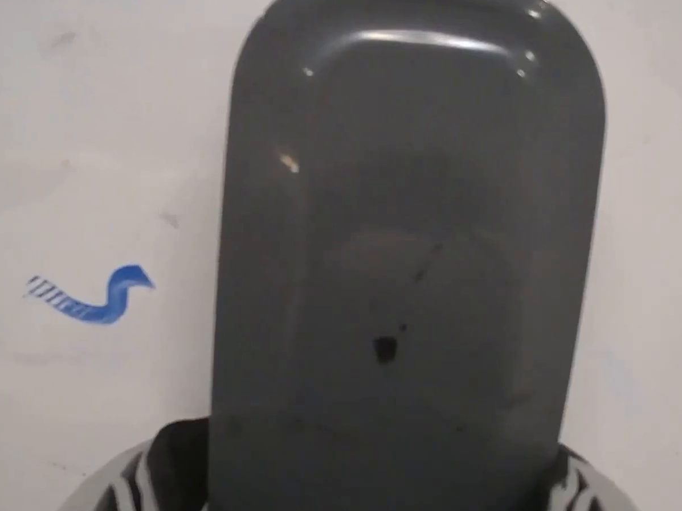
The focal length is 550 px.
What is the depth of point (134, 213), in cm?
10.0
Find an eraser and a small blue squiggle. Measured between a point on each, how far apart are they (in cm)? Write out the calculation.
Eraser: pixel (403, 306), depth ≈ 9.2 cm
Small blue squiggle: pixel (96, 303), depth ≈ 10.2 cm
Gap across the image ≈ 5.6 cm
Depth gap = 10.2 − 9.2 = 1.0 cm
Distance = √(gap across the image² + depth gap²) = √(5.6² + 1.0²) = 5.7 cm
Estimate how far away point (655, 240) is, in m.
0.112
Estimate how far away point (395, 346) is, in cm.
9.3
